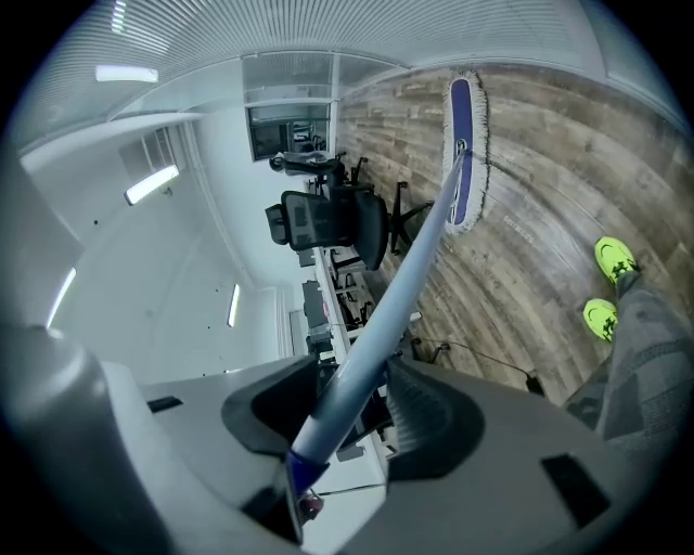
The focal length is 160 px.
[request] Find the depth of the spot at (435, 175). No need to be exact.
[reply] 101cm.
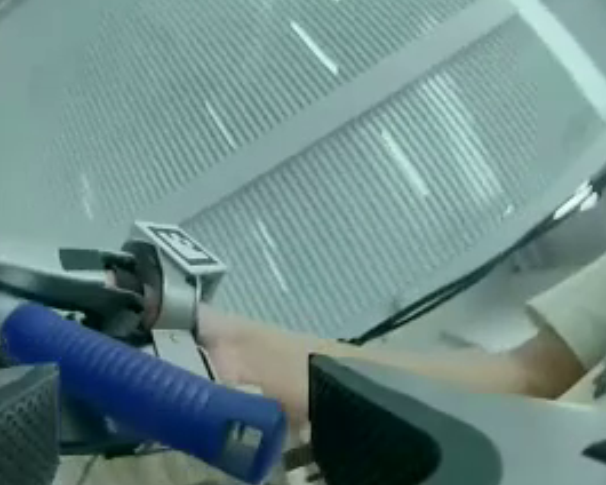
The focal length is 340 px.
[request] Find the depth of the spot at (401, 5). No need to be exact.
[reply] 89cm.
